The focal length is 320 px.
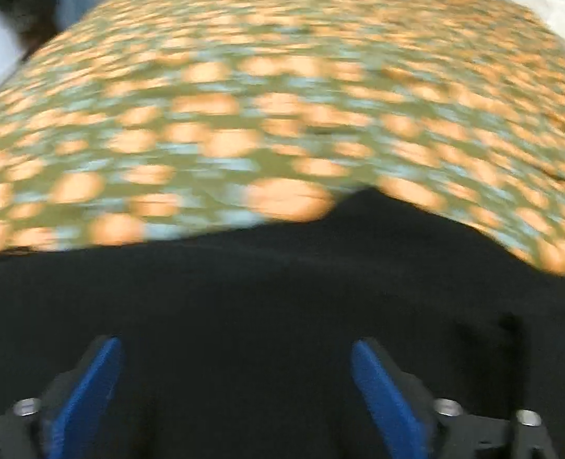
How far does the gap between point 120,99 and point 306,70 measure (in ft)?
0.80

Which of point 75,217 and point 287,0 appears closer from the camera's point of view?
point 75,217

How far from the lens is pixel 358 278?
210mm

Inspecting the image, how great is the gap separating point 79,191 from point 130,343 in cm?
17.1

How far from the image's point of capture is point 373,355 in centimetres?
9.9

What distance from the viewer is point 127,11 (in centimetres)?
63.4

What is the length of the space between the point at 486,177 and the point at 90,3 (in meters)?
2.65

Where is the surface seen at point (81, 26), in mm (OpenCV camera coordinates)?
(-495, -552, 599)

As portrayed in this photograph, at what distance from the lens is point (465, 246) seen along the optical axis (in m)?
0.23

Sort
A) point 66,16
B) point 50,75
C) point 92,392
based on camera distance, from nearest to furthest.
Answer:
point 92,392
point 50,75
point 66,16

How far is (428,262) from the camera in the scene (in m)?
0.23

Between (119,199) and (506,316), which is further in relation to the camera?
(119,199)

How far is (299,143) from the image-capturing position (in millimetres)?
324

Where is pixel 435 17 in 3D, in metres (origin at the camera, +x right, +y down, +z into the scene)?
(0.544, -0.711, 0.825)

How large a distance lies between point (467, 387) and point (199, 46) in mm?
497

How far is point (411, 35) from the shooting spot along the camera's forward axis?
657 millimetres

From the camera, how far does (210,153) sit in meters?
0.29
